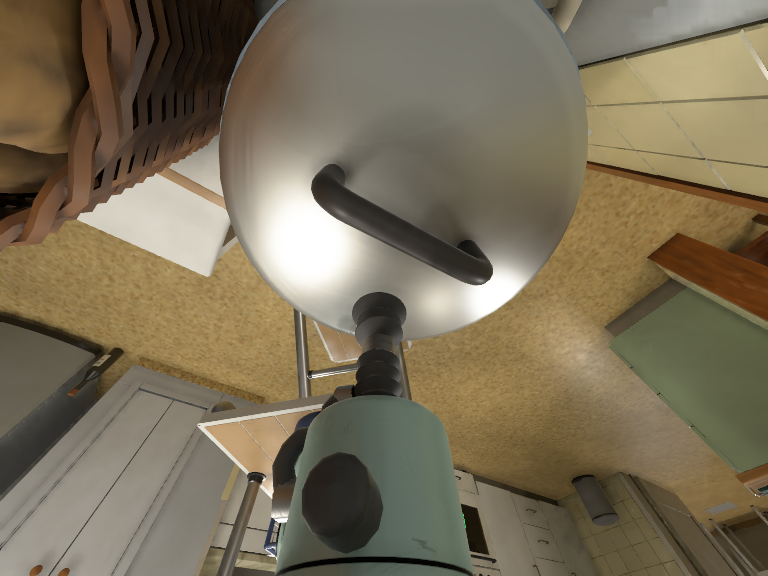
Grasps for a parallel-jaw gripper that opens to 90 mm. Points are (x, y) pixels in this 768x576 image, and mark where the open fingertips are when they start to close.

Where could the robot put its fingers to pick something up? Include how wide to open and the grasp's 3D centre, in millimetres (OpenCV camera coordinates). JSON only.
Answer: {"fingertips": [[386, 247], [422, 186]], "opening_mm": 34, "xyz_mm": [9, -34, 132]}

